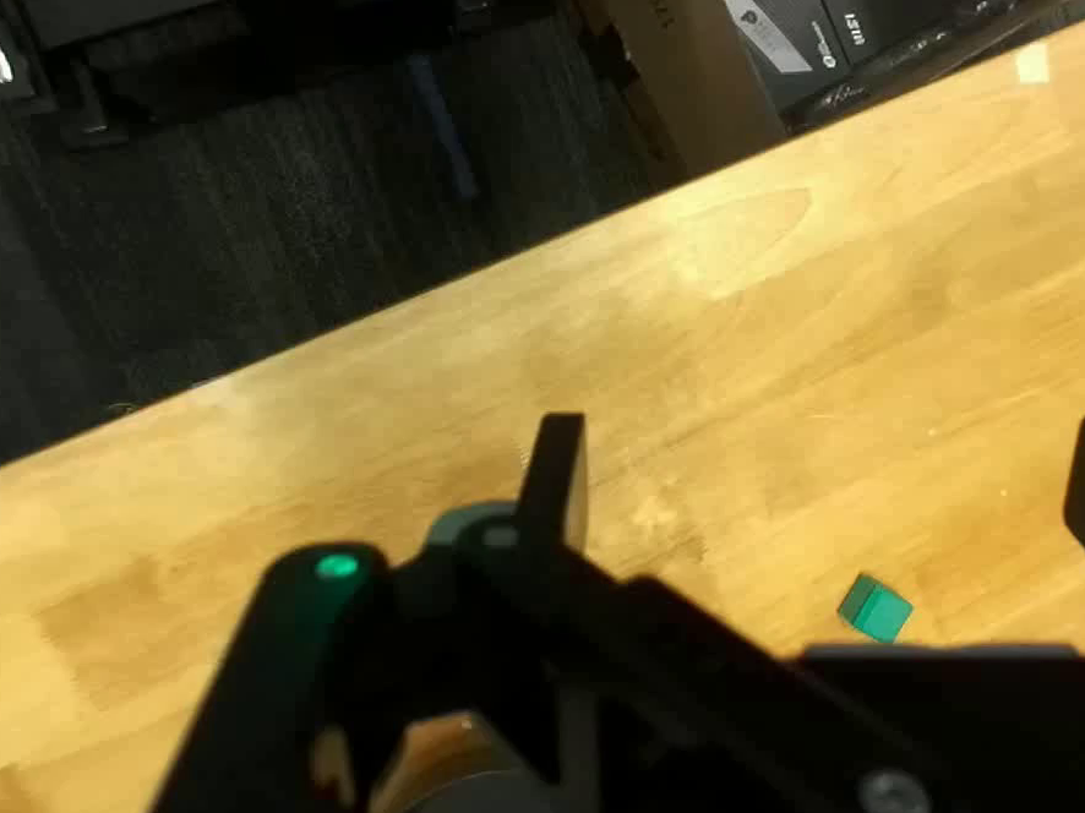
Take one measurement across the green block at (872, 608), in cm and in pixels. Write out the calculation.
True span ≈ 4.5 cm
Endpoints: (847, 591), (902, 629)
Apparent span = √((902 - 847)² + (629 - 591)²) = 67 px
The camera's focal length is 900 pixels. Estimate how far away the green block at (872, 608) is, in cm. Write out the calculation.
Distance = focal length · true span / apparent span = 900 · 4.5 / 67 = 60.4 cm
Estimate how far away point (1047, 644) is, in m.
0.648
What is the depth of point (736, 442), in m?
0.569
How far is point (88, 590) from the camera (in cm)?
48.8
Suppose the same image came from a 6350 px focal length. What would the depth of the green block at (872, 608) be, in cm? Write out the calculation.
Distance = focal length · true span / apparent span = 6350 · 4.5 / 67 = 426.5 cm
